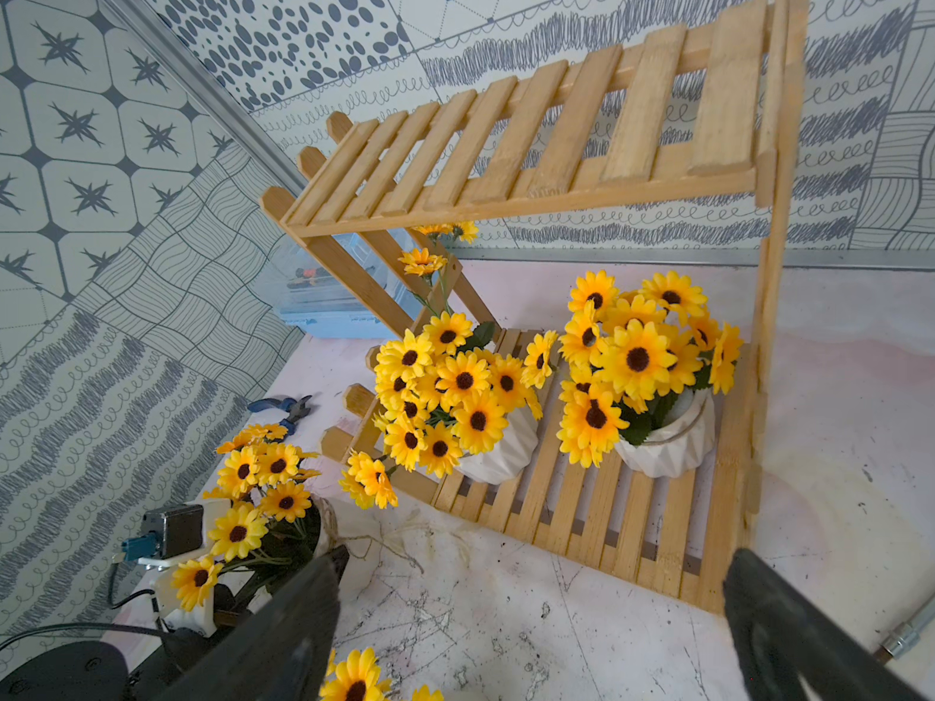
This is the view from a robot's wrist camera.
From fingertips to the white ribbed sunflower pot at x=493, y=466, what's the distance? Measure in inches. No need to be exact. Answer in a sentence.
Distance from the claw tips to the white ribbed sunflower pot at x=493, y=466 is estimated at 11 in.
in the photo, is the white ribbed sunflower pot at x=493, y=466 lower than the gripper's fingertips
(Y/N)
N.
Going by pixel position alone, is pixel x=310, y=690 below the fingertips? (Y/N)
Y.
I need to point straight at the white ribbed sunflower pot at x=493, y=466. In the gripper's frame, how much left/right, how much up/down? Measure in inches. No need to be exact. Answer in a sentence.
The sideways and vertical offset from the gripper's axis to the white ribbed sunflower pot at x=493, y=466 is 1 in left and 6 in down.
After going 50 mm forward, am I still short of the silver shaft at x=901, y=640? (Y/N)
Y
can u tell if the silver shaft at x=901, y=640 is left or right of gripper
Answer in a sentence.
The silver shaft at x=901, y=640 lies to the gripper's right.
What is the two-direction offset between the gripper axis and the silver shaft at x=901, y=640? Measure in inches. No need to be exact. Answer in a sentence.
The alignment correction needed for the silver shaft at x=901, y=640 in the gripper's frame is 9 in right and 7 in down.
